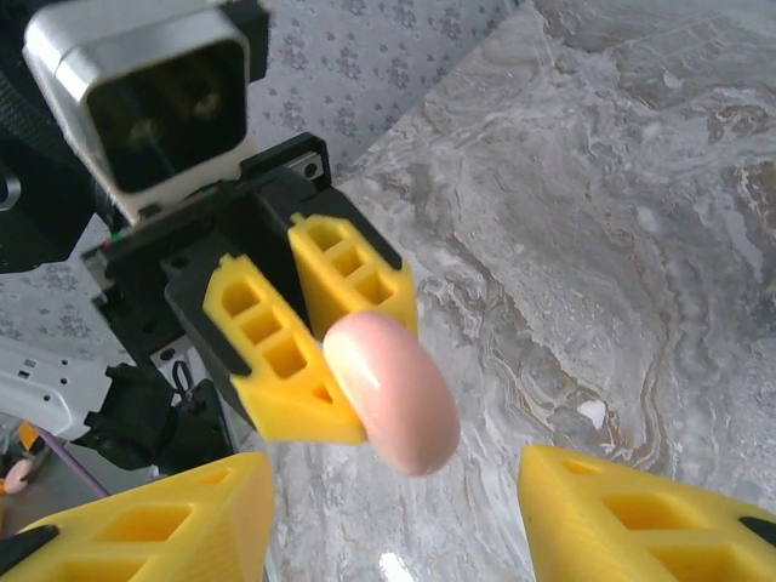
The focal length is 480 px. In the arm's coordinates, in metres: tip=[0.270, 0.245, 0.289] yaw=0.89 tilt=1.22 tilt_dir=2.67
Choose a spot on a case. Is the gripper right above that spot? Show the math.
Case: pixel (391, 391)
Spot straight below the gripper: below the picture
Offset right in the picture ≈ -0.005 m
Offset up in the picture ≈ 0.023 m
Picture right, in the arm's axes = (cos(yaw), sin(yaw)) = (cos(0.89), sin(0.89)) = (0.629, 0.777)
Picture up, in the arm's axes = (-sin(yaw), cos(yaw)) = (-0.777, 0.629)
Move = offset right × picture right + offset up × picture up = -0.005 × (0.629, 0.777) + 0.023 × (-0.777, 0.629) = (-0.021, 0.011) m
New position = tip + move = (0.270, 0.245) + (-0.021, 0.011) = (0.249, 0.256) m
Length of the move = √((-0.021)² + 0.011²) = 0.024 m
Lined up (within 0.02 m)? 0.024 ≥ 0.02, so no
